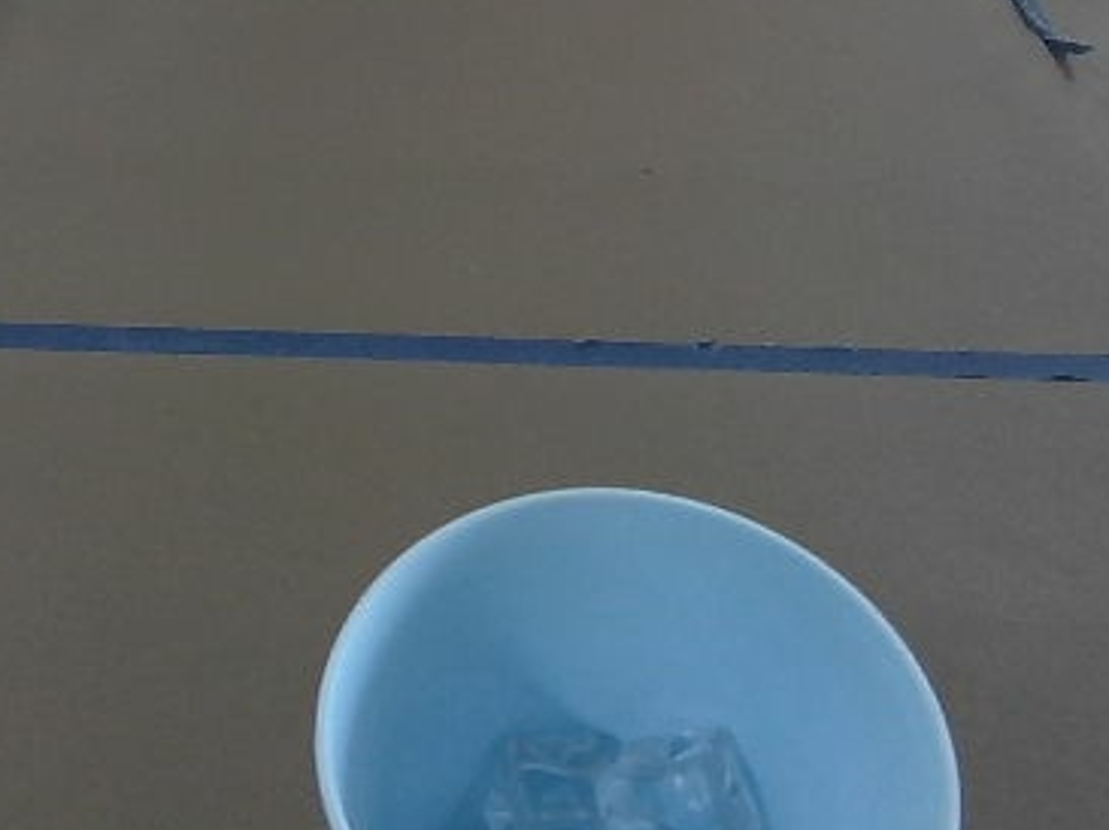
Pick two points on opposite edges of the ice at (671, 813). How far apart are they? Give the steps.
True span ≈ 2.3 cm
Endpoints: (605, 825), (754, 800)
Apparent span = √((754 - 605)² + (825 - 800)²) = 151 px
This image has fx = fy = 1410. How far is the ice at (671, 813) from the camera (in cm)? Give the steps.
Depth = focal length × true span / apparent span = 1410 × 2.3 / 151 = 21.5 cm
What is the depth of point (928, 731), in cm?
18.5
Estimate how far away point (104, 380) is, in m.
0.342
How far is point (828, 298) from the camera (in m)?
0.371
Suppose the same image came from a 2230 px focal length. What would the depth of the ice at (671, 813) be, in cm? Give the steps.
Depth = focal length × true span / apparent span = 2230 × 2.3 / 151 = 34.0 cm
